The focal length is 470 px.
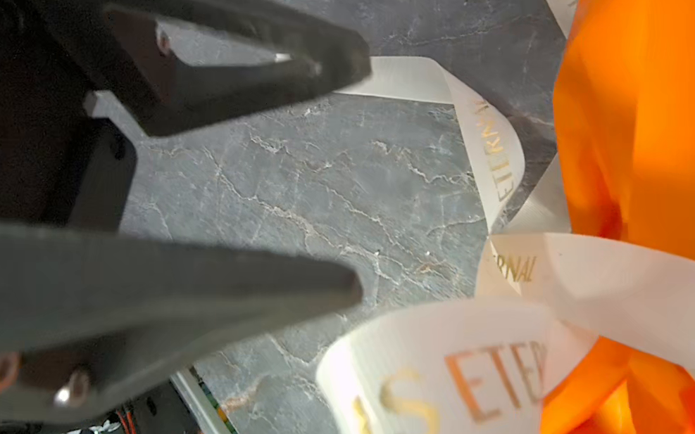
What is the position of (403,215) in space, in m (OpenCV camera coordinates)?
(0.034, -0.003, 0.277)

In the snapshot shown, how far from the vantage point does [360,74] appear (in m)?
0.118

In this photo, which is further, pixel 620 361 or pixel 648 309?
pixel 620 361

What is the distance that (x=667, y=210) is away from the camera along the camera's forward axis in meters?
0.121

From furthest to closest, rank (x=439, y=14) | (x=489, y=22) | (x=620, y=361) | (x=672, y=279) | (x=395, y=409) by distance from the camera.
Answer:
(x=439, y=14) > (x=489, y=22) > (x=620, y=361) > (x=672, y=279) > (x=395, y=409)

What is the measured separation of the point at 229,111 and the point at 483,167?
0.150 meters

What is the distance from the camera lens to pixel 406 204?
0.910ft

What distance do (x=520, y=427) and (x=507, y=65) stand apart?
208 millimetres

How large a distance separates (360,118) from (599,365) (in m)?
0.199

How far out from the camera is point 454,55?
0.877 feet

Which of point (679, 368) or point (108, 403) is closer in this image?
point (108, 403)

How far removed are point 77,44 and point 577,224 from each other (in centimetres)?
17.7

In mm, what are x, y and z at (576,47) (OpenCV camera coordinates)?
(86, -60, 165)

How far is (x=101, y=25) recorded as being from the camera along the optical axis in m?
0.114

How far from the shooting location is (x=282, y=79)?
0.126m

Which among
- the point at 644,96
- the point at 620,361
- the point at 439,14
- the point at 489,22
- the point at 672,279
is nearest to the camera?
the point at 644,96

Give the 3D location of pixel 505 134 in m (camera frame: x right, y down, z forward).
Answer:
(0.083, -0.041, 0.240)

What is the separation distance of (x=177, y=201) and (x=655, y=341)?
36.7cm

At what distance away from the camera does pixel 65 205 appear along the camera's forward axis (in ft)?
0.414

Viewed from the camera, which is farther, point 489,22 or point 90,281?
point 489,22

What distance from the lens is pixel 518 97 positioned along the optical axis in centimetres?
24.2

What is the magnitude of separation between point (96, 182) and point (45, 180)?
0.013 metres

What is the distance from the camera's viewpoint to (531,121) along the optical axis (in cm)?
23.7
